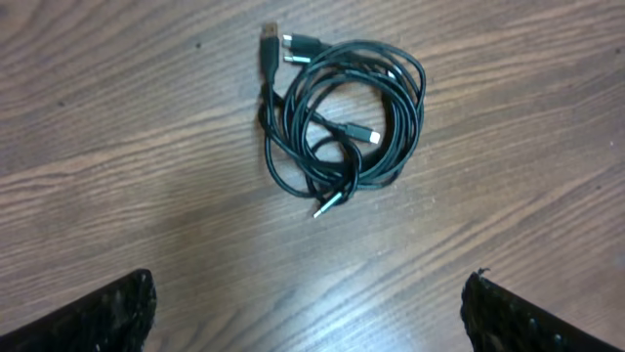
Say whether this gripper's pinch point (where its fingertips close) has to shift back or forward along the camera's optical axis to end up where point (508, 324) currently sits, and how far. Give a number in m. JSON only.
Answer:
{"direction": "back", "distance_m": 0.021}

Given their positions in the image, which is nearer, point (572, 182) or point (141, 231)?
point (141, 231)

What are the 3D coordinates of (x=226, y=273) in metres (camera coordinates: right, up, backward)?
(-0.073, -0.081, -0.266)

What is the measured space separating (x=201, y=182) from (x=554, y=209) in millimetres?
331

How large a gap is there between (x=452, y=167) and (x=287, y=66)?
17.3 cm

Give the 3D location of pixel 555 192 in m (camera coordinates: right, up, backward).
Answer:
(0.235, -0.015, -0.306)

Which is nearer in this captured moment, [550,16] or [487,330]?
[487,330]

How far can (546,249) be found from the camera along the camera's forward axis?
0.308 metres

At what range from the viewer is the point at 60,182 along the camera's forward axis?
0.246m

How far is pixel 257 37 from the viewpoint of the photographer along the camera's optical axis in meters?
0.262

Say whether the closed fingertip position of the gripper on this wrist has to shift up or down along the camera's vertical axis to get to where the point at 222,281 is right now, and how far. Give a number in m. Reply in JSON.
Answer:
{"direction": "down", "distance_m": 0.054}

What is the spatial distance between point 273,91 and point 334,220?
0.120 m

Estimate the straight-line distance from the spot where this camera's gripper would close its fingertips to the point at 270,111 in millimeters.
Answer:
169

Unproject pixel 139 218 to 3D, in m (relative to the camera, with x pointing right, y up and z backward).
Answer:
(-0.141, -0.034, -0.255)

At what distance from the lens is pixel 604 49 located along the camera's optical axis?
1.008ft

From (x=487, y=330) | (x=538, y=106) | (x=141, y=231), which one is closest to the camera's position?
(x=487, y=330)

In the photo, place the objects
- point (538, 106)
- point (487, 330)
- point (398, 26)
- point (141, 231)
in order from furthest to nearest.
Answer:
point (538, 106), point (398, 26), point (141, 231), point (487, 330)

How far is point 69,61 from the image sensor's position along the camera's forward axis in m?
0.243

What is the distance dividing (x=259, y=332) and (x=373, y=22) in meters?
0.286

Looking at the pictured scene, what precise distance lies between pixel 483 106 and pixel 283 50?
0.189 metres

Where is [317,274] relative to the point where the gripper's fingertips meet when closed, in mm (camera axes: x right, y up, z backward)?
(5, -52, -182)

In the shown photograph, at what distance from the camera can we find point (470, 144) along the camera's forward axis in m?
0.292

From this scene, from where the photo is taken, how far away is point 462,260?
29.6 centimetres

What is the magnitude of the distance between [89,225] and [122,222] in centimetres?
2.5

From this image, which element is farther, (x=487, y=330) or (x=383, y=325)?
(x=383, y=325)

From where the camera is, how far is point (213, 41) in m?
0.257

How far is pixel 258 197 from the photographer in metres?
0.267
